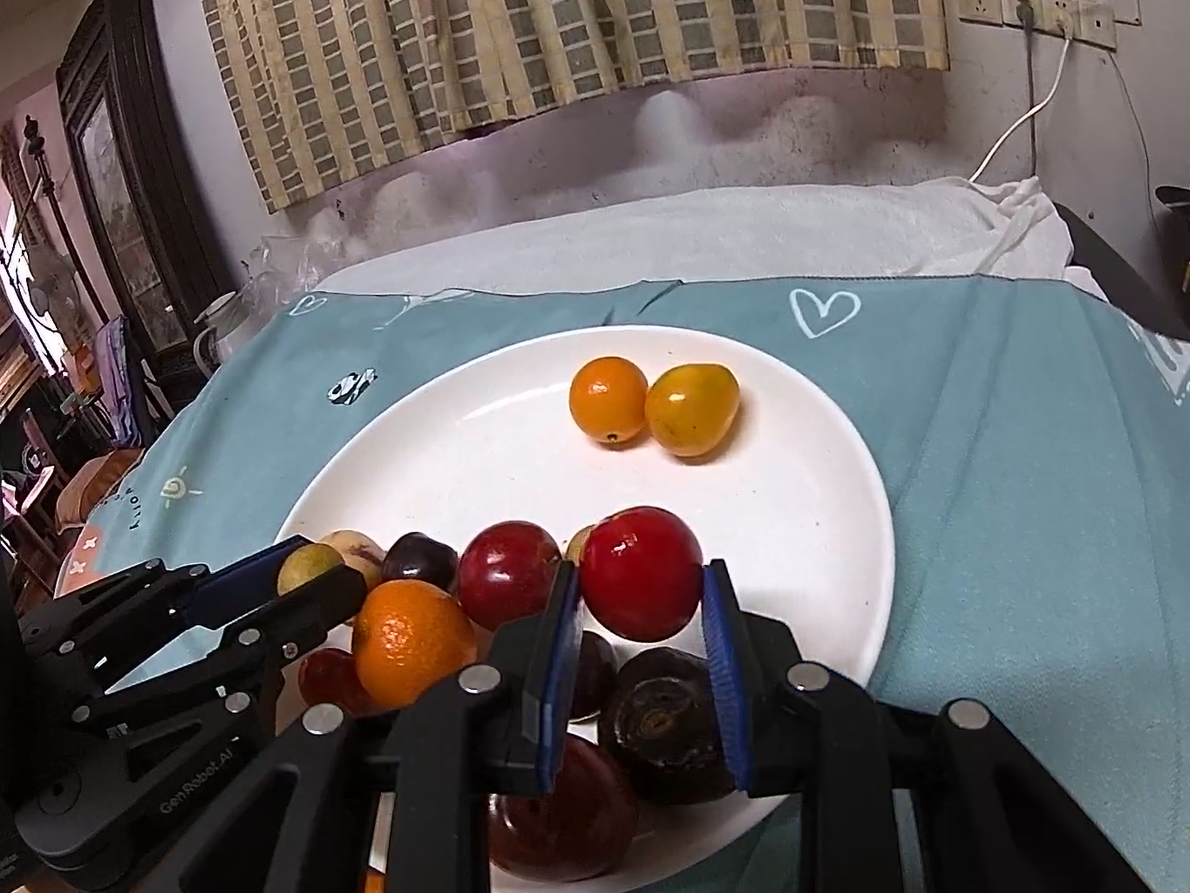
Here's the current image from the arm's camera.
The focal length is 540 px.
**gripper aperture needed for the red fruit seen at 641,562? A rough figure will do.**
It measures about 3 cm.

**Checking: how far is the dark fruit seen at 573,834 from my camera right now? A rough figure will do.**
The camera is 9 cm from the dark fruit seen at 573,834.

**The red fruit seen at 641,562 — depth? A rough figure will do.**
About 11 cm.

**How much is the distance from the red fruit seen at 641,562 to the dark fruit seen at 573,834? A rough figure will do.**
6 cm

